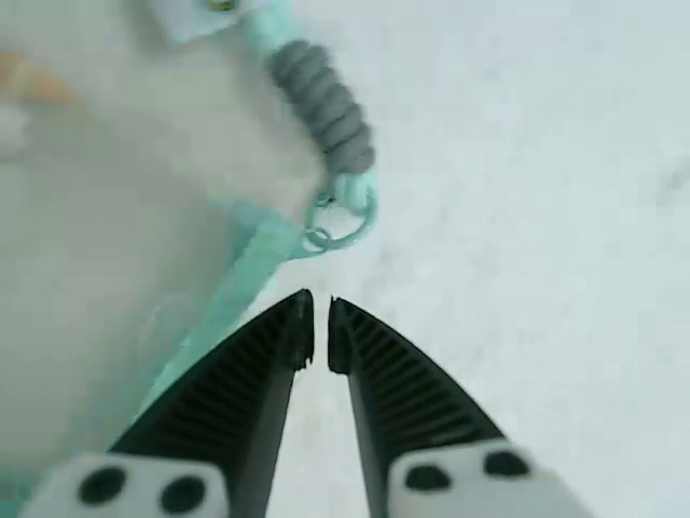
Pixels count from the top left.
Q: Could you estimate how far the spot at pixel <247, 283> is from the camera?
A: Close to 0.157 m.
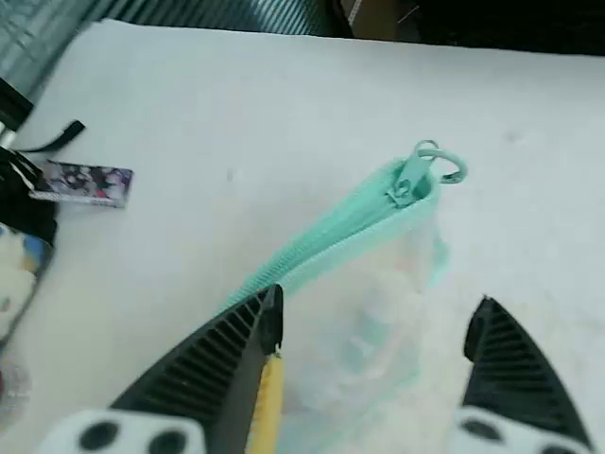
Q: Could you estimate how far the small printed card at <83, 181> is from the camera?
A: Close to 0.499 m.
